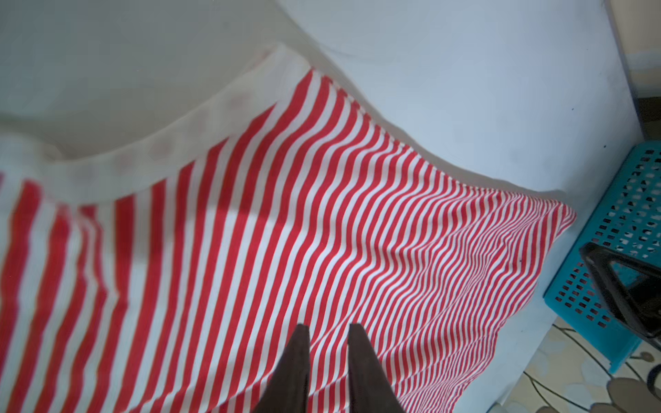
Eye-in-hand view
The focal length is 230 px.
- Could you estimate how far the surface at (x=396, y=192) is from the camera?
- 150 millimeters
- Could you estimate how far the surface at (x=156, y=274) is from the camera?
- 100 millimeters
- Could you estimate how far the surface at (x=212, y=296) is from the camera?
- 118 millimeters
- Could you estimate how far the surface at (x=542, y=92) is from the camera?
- 200 millimeters
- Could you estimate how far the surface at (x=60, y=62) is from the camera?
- 74 millimeters
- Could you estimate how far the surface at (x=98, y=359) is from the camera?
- 102 millimeters
